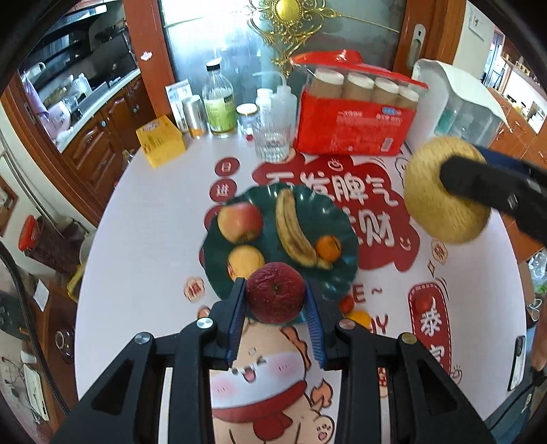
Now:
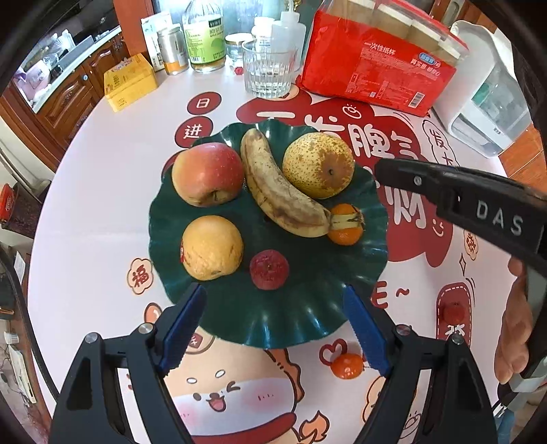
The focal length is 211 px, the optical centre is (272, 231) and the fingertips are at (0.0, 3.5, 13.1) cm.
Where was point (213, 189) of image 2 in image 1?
[245, 233]
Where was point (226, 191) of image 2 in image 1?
[252, 233]
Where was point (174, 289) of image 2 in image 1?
[222, 292]
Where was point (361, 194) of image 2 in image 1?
[338, 230]
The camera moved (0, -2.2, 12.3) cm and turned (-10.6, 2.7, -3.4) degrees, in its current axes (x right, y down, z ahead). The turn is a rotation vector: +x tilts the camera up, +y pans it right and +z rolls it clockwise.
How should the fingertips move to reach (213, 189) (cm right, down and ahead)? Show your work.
Same point in image 1: (245, 233)
Lens distortion: too large to triangulate
Estimated depth ≈ 17.3 cm
Right of the camera ≈ -5.0 cm
Down from the camera ≈ -3.6 cm
From the fingertips = (right, down, depth) − fingertips = (-5.0, -3.6, 17.3) − (0.0, 3.5, 13.1) = (-5.0, -7.1, 4.2) cm
Between the fingers? no
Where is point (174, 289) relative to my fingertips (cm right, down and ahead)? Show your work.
Same point in image 1: (222, 292)
Lens distortion: significant, but it mostly cancels in the depth
Corrected for the turn = (222, 292) rotated by (10.6, -2.7, 3.4) degrees = (211, 249)
Parallax in y = 249 − 289 = -40 px
Pixels from centre = 249 − 231 = 18 px
Depth = (focal length × move down − pixels from centre × move ahead) ÷ parallax = (211 × (-2.2) − 18 × 12.3) ÷ (-40) = (-464.2 − 221.4) ÷ (-40) = -685.6 ÷ (-40) = 17.1 cm
Right of the camera ≈ -8.9 cm
Down from the camera ≈ 5.2 cm
From the fingertips = (right, down, depth) − fingertips = (-8.9, 5.2, 17.1) − (0.0, 3.5, 13.1) = (-8.9, 1.7, 4.0) cm
Between the fingers? no
